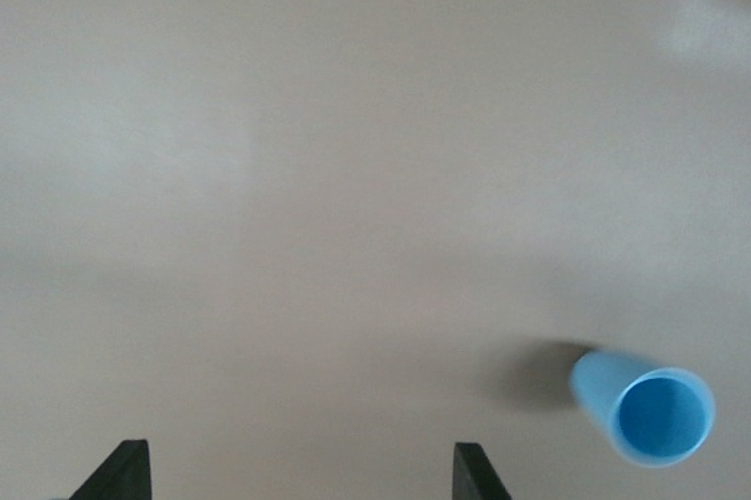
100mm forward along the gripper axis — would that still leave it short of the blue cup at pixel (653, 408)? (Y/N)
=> Y
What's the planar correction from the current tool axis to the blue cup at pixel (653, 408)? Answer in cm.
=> The gripper should go 29cm right and 8cm down.
